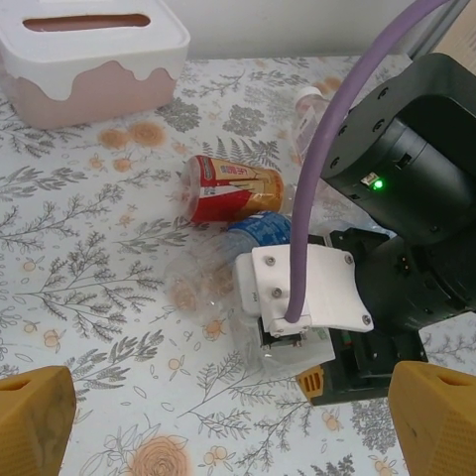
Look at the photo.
Input: Tapping the white slotted box located at column 80, row 59 on its right edge sends it which way, toward the centre or away from the centre of the image?
Output: away from the centre
Input: If the gripper is at the image centre, which way, right or left, must it move in the image to reach the white slotted box located at column 80, row 59?
Output: left
